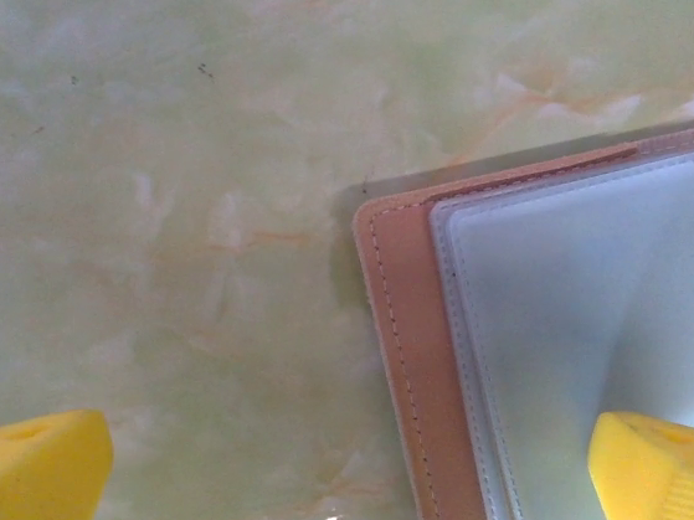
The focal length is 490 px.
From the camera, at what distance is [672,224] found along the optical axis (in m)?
0.10

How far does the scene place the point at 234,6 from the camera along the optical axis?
0.10 metres

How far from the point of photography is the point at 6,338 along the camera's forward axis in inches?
4.20

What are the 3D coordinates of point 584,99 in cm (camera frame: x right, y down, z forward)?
(5.0, -3.4, 10.3)

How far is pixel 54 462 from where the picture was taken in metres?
0.08

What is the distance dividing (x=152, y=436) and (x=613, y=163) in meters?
0.12

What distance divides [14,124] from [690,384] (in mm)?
156

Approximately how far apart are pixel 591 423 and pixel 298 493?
0.212 ft

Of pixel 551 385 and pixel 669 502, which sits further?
pixel 551 385

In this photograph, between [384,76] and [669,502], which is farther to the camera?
[384,76]

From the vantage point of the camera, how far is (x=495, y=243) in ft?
0.34

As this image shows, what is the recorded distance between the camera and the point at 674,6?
0.10m

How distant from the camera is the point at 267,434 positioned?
0.348 feet

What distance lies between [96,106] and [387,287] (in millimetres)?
75

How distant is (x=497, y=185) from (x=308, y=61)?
4.8 centimetres

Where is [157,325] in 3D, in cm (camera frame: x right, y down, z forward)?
(-4.1, 1.4, 10.6)

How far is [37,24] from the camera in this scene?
0.10 m

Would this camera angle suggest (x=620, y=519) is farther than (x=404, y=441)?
No

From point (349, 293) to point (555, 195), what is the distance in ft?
0.16

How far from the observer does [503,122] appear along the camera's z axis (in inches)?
4.07

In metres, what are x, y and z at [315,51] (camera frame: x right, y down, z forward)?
(-0.007, -0.045, 0.104)
